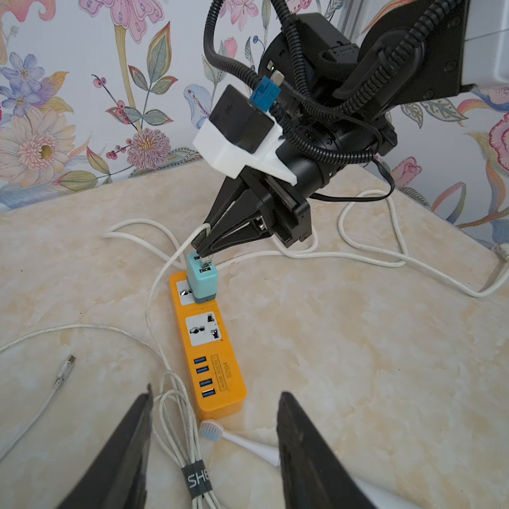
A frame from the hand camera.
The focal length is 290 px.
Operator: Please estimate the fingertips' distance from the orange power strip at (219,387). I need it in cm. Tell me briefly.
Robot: About 19.3cm.
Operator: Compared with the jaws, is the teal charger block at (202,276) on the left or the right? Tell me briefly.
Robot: Left.
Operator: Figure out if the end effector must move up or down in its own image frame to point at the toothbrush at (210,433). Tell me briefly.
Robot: Should be down.
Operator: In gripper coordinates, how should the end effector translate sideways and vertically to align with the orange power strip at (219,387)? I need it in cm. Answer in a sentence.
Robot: It's 0.2cm right and 14.7cm down.
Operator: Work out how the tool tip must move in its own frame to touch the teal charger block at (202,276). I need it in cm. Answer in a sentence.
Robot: Shift 1.6cm left, 7.9cm down and 20.3cm forward.
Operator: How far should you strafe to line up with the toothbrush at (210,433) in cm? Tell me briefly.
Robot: Probably 0.6cm left.
